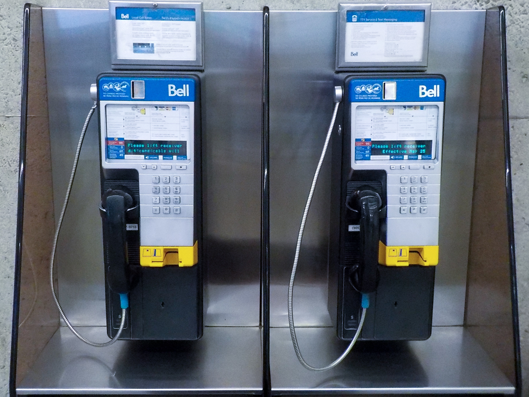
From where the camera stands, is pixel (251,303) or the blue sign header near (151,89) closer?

The blue sign header near (151,89) is closer.

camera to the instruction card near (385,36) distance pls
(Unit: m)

The instruction card near (385,36) sits about 1.591 meters away.

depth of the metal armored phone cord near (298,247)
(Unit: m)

1.478 meters, roughly.

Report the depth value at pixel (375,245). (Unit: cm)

145.1 centimeters or so.

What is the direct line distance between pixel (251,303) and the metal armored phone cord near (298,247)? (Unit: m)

Estimated: 0.315 meters.

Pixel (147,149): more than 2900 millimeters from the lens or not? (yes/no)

no

